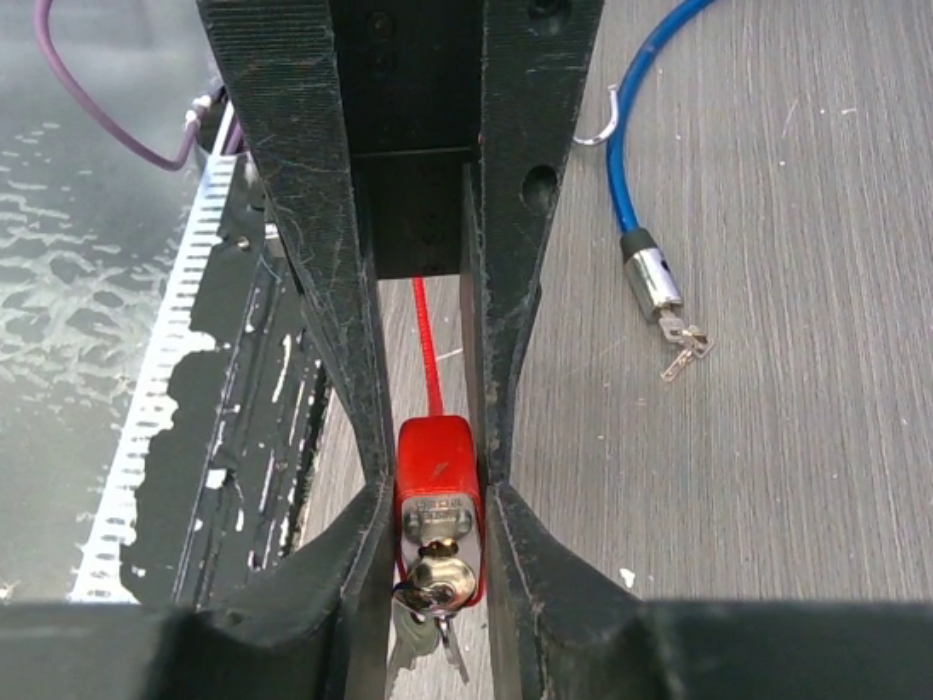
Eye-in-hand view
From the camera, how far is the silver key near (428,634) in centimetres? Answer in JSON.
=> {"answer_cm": 13.9}
